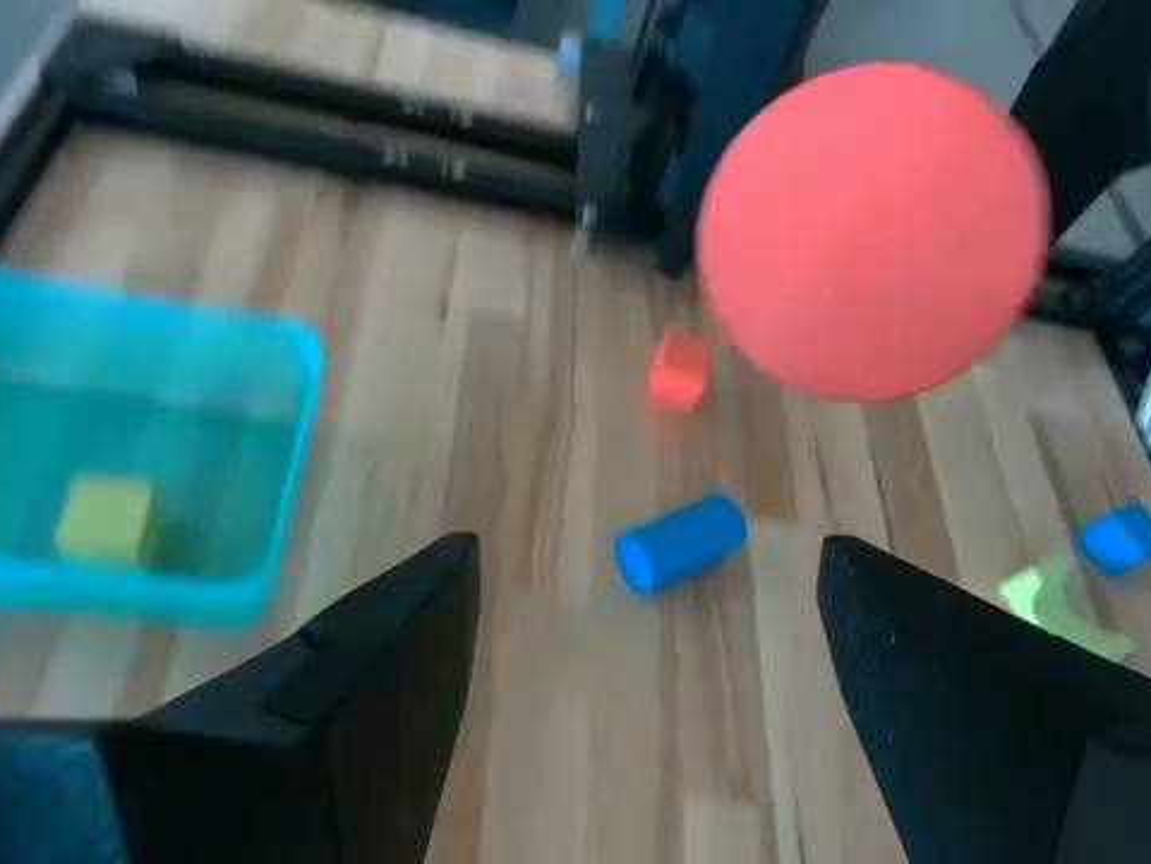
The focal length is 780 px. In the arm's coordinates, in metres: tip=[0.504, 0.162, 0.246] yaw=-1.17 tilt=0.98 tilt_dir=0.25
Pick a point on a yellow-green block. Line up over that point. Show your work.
Yellow-green block: pixel (104, 519)
Where the gripper would land: (484, 839)
Offset right in the picture ~ -0.164 m
Offset up in the picture ~ 0.104 m
Picture right, in the arm's axes = (cos(yaw), sin(yaw)) = (cos(-1.17), sin(-1.17)) = (0.390, -0.921)
Picture up, in the arm's axes = (-sin(yaw), cos(yaw)) = (0.921, 0.390)
Move = offset right * picture right + offset up * picture up = -0.164 * (0.390, -0.921) + 0.104 * (0.921, 0.390) = (0.032, 0.192) m
Target = tip + move = (0.504, 0.162) + (0.032, 0.192) = (0.536, 0.354) m
Distance to move = sqrt(0.032**2 + 0.192**2) = 0.195 m
Lined up to begin with (within 0.02 m)? 0.195 >= 0.02, so no
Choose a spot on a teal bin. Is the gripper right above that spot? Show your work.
Teal bin: pixel (276, 361)
Where the gripper would land: (484, 839)
Offset right in the picture ~ -0.116 m
Offset up in the picture ~ 0.188 m
Picture right, in the arm's axes = (cos(yaw), sin(yaw)) = (cos(-1.17), sin(-1.17)) = (0.390, -0.921)
Picture up, in the arm's axes = (-sin(yaw), cos(yaw)) = (0.921, 0.390)
Move = offset right * picture right + offset up * picture up = -0.116 * (0.390, -0.921) + 0.188 * (0.921, 0.390) = (0.128, 0.180) m
Target = tip + move = (0.504, 0.162) + (0.128, 0.180) = (0.632, 0.342) m
Distance to move = sqrt(0.128**2 + 0.180**2) = 0.221 m
Lined up (within 0.02 m)? 0.221 >= 0.02, so no
